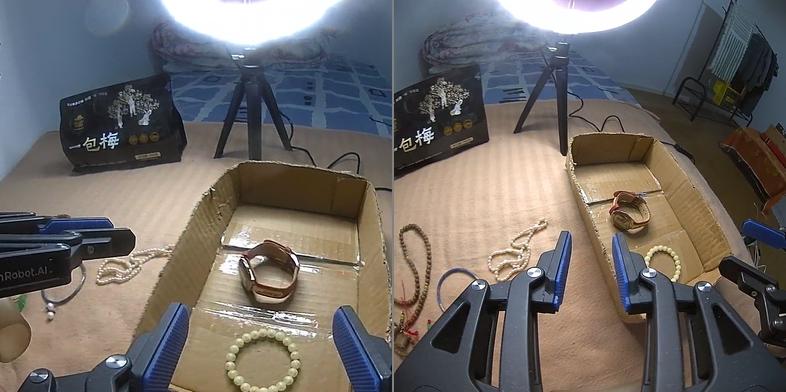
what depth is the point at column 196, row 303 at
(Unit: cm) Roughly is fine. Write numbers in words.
Twenty-six centimetres
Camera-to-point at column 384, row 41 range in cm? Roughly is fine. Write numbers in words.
One hundred twelve centimetres
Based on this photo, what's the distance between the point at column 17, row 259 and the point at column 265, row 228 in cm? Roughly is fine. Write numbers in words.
Twenty-seven centimetres
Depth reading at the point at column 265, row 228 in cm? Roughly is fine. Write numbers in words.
Thirty-two centimetres
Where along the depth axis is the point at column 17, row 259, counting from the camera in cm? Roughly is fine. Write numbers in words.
Ten centimetres
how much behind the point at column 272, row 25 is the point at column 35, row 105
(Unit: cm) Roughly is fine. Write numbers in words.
Forty-two centimetres
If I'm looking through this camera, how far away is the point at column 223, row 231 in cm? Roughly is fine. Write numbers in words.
Thirty-three centimetres
